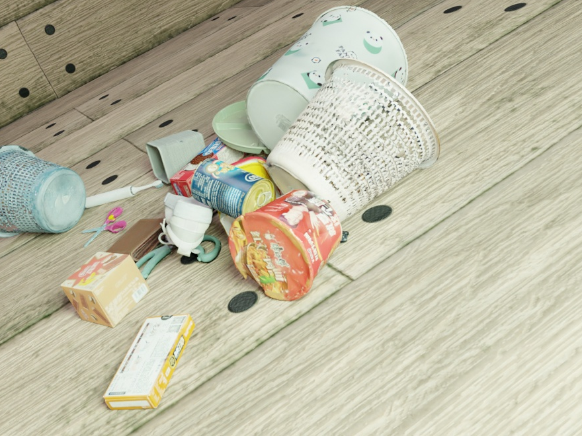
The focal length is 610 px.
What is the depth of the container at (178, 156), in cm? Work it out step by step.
Opposite edges: (150, 164), (205, 146)
Actual span across the line of sight ≈ 13.1 cm
Apparent span = sqrt((205 - 150)^2 + (164 - 146)^2) = 58 px
Distance = focal length * actual span / apparent span = 610 * 13.1 / 58 = 137.8 cm
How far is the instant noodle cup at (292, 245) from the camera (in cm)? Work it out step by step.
Opposite edges: (325, 200), (265, 294)
Actual span across the line of sight ≈ 15.6 cm
Apparent span = sqrt((325 - 265)^2 + (294 - 200)^2) = 112 px
Distance = focal length * actual span / apparent span = 610 * 15.6 / 112 = 85.0 cm
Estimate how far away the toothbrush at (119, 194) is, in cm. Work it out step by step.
Opposite edges: (85, 203), (163, 183)
Actual span across the line of sight ≈ 19.0 cm
Apparent span = sqrt((163 - 85)^2 + (203 - 183)^2) = 81 px
Distance = focal length * actual span / apparent span = 610 * 19.0 / 81 = 143.1 cm
